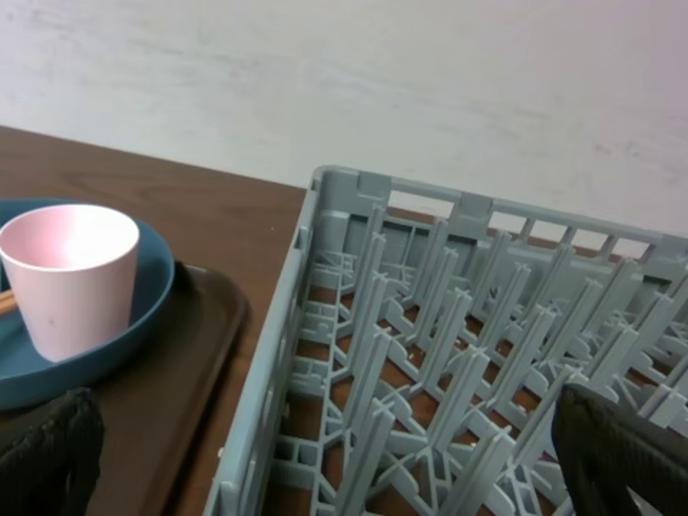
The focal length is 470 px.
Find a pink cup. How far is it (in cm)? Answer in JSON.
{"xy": [68, 244], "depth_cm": 30.2}
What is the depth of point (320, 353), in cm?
33.3
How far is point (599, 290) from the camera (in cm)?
34.3
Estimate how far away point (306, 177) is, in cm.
60.3
